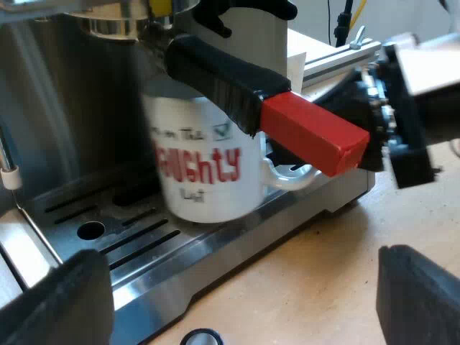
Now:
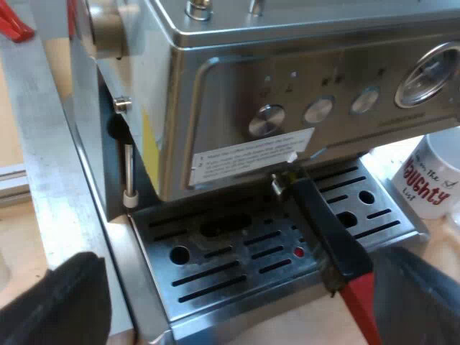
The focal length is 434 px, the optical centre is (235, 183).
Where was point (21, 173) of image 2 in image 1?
out of view
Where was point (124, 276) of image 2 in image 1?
[21, 270]
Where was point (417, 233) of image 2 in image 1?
hidden
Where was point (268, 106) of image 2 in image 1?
out of view
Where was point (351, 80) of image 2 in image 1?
out of view
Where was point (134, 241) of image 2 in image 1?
[29, 231]
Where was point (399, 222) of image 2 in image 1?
hidden
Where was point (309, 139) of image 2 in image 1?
out of view
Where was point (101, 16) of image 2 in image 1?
out of view
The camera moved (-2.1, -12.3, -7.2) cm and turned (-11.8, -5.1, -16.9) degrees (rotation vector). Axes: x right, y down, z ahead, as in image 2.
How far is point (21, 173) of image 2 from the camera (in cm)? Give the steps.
Same point in image 1: out of view, so can't triangulate
Estimated depth ≈ 44.8 cm
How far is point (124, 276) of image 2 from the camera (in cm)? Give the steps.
Same point in image 1: (21, 270)
Lens distortion: small
Corrected for the turn = (21, 270) rotated by (11.8, 5.1, 16.9) degrees = (65, 122)
Disparity in y = 122 − 276 = -154 px
Pixels from centre = 122 − 183 = -61 px
Depth = (focal length × move down − pixels from centre × move ahead) / disparity = (434 × (-12.3) − (-61) × (-7.2)) / (-154) = (-5338.2 − 439.2) / (-154) = -5777.4 / (-154) = 37.5 cm
